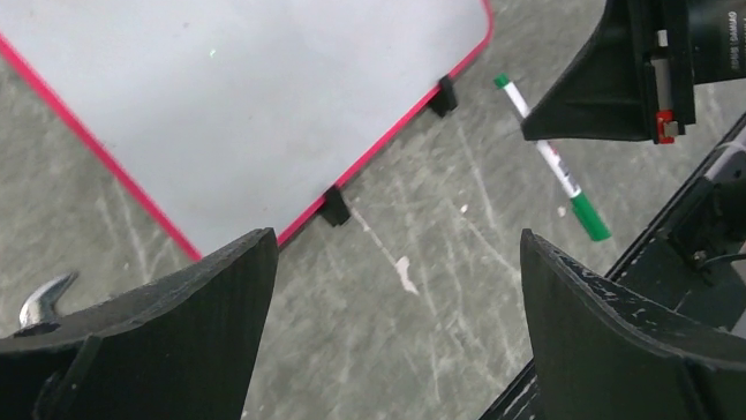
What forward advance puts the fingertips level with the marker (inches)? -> 8.2 in ahead.
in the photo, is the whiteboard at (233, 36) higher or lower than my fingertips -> In the photo, the whiteboard at (233, 36) appears higher than the fingertips.
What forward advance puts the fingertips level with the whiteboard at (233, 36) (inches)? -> 7.4 in ahead.
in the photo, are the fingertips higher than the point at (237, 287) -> Yes.
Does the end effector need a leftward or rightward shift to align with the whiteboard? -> Pretty sure it's left.
